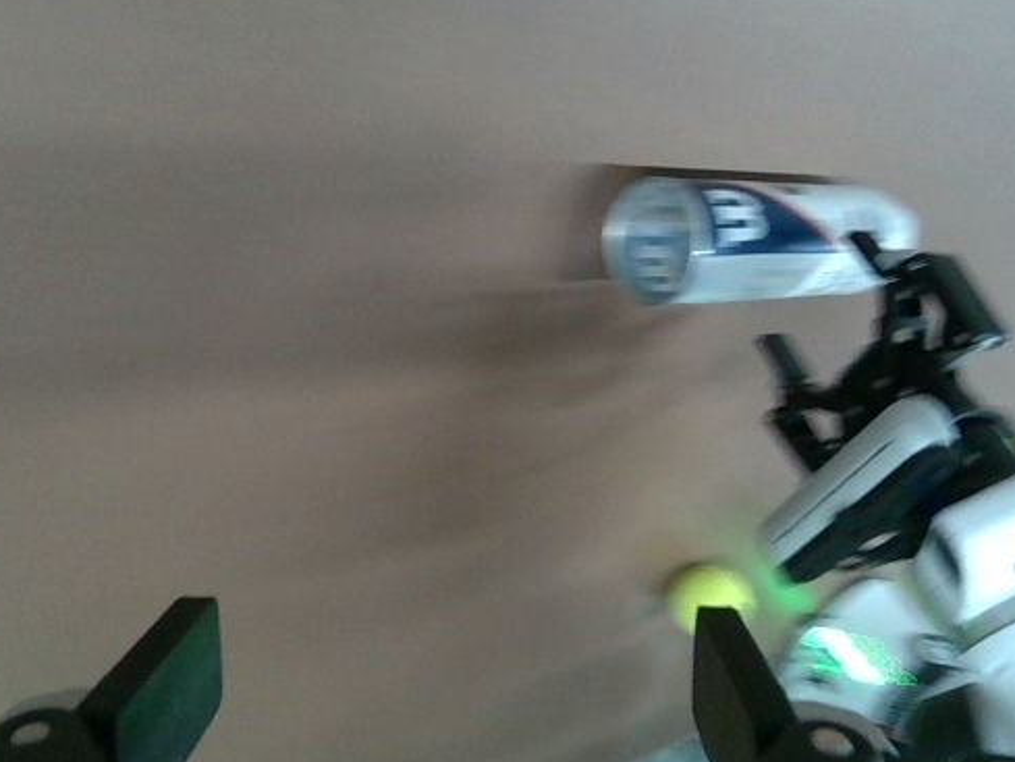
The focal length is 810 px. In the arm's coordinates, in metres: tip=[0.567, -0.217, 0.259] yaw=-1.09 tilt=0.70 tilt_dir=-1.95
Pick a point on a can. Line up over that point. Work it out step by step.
Can: at (690, 241)
Spot straight below the gripper: (190, 190)
Gap right in the picture ~ 0.236 m
Gap up in the picture ~ -0.059 m
Picture right, in the arm's axes = (cos(yaw), sin(yaw)) = (cos(-1.09), sin(-1.09)) = (0.462, -0.887)
Picture up, in the arm's axes = (-sin(yaw), cos(yaw)) = (0.887, 0.462)
Move = gap right * picture right + gap up * picture up = 0.236 * (0.462, -0.887) + (-0.059) * (0.887, 0.462) = (0.057, -0.237) m
New position = tip + move = (0.567, -0.217) + (0.057, -0.237) = (0.624, -0.454) m
Length of the move = sqrt(0.057**2 + (-0.237)**2) = 0.244 m
Already lined up (within 0.02 m)? 0.244 >= 0.02, so no
